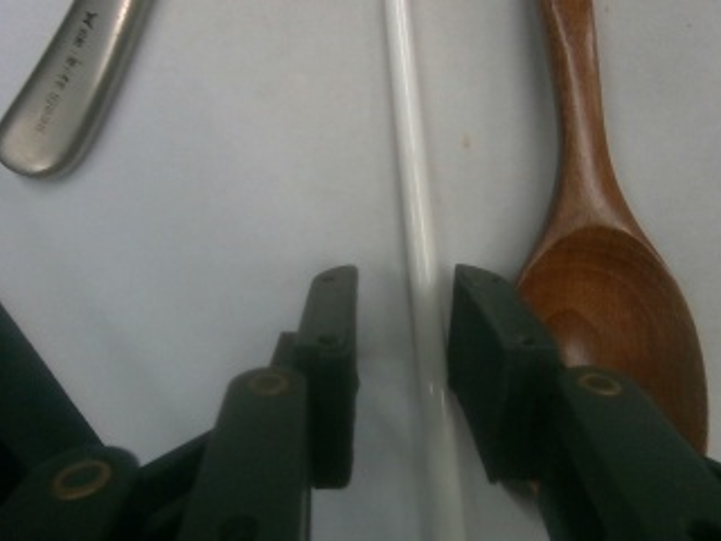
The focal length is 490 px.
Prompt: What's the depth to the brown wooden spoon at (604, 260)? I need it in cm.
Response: 10.2 cm.

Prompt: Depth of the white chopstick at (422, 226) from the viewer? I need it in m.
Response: 0.113 m.

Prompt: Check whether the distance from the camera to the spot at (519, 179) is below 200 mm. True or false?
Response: True.

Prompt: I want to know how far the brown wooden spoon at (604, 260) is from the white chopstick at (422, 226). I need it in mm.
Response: 39 mm.

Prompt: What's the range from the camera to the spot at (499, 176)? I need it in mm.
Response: 112 mm.

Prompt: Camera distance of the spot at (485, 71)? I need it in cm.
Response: 11.1 cm.

